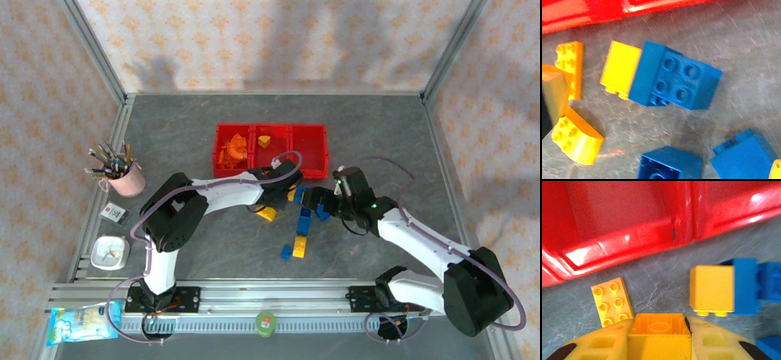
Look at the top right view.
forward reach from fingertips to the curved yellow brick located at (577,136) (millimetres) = 111
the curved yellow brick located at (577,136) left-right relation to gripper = left
